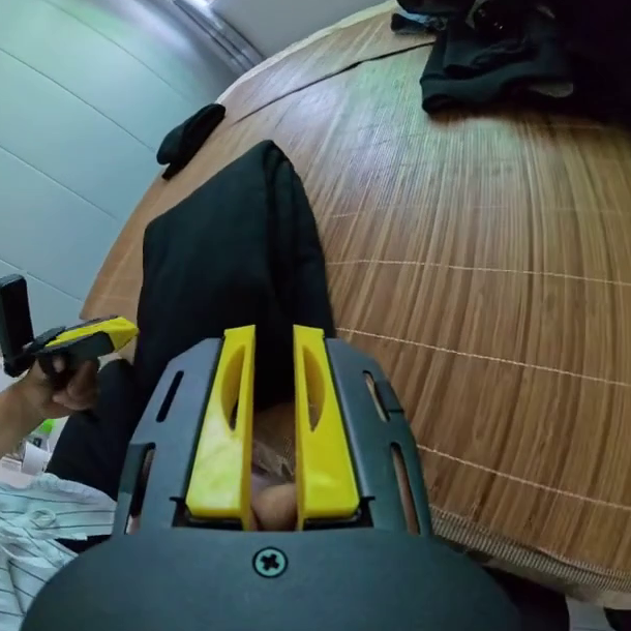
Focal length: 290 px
What's the range from the camera to the point at (522, 329)? Tell me briefly.
Answer: It's about 18.3 cm away.
What's the range from the camera to the point at (215, 205)? Tell me briefly.
Answer: It's about 36.0 cm away.
What's the range from the camera to the point at (90, 162)? Tell me briefly.
Answer: It's about 140.2 cm away.
What's the range from the camera to the point at (96, 210)? Tell me briefly.
Answer: It's about 150.6 cm away.
What's the range from the camera to the point at (97, 451)? Tell me briefly.
Answer: It's about 39.3 cm away.
What's the range from the camera to the point at (389, 476)? Tell me briefly.
Answer: It's about 6.5 cm away.
Length of the straight line joining the point at (215, 205) and the point at (96, 210)? Tell me briefly.
Answer: It comes to 182.2 cm.
So how far away from us is the point at (99, 192) in this picture? Tell me briefly.
Answer: Depth: 149.9 cm.
